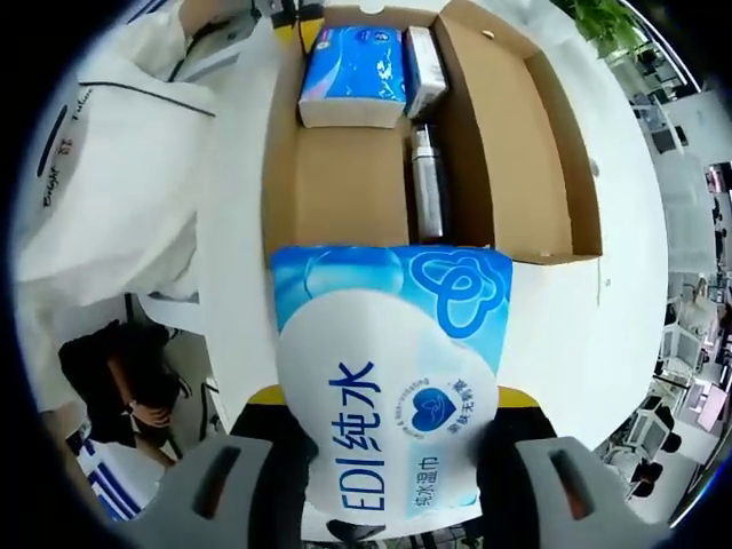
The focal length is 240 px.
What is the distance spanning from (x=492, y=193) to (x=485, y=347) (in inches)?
4.73

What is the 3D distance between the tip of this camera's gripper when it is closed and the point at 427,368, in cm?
6.9

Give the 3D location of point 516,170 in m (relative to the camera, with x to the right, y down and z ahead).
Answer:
(0.113, -0.093, 0.170)

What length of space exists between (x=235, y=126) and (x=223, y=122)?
23mm

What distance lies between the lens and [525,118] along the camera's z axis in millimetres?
181

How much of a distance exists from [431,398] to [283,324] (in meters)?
0.053

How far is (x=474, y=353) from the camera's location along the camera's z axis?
0.068m

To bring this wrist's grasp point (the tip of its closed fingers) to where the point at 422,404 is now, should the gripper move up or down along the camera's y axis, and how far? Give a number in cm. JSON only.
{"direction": "up", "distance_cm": 1.9}

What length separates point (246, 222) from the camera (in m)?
0.216

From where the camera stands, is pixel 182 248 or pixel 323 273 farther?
pixel 182 248

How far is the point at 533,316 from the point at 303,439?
297 mm

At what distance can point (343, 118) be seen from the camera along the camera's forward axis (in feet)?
0.661

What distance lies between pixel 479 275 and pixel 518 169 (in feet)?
0.517

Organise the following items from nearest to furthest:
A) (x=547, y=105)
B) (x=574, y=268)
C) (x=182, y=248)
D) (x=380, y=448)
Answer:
(x=380, y=448)
(x=547, y=105)
(x=182, y=248)
(x=574, y=268)

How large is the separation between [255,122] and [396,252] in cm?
26.6

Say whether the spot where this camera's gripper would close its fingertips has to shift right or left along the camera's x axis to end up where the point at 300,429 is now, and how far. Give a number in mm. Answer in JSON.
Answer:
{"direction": "left", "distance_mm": 39}

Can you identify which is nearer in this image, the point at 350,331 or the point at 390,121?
the point at 350,331

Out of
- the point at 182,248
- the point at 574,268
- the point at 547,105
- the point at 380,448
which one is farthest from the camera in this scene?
the point at 574,268

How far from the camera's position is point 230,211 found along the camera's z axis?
0.212 m

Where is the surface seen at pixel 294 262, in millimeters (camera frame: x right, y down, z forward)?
(-31, -5, 78)

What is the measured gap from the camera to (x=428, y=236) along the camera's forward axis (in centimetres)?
20.8

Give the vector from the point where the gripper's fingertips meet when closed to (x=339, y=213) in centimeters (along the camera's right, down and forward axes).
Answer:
(-5.5, -11.8, 9.6)

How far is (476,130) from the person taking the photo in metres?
0.151

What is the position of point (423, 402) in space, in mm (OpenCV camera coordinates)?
(11, 36, 63)

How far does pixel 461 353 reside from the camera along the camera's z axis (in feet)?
0.220

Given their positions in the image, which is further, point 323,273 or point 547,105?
point 547,105

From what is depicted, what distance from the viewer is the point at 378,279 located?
0.077 metres
